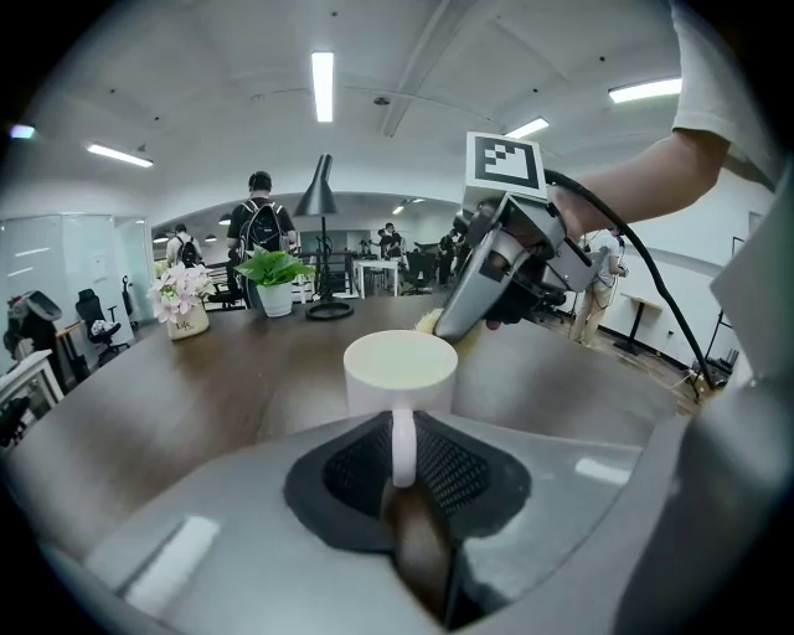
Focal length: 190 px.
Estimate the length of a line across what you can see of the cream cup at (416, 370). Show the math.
Real span ≈ 7.3 cm
Edge pixels: (345, 374), (455, 369)
Apparent span = √((455 - 345)² + (374 - 369)²) = 110 px
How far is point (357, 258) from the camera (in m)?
3.916
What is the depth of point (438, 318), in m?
0.164
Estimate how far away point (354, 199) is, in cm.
366.9
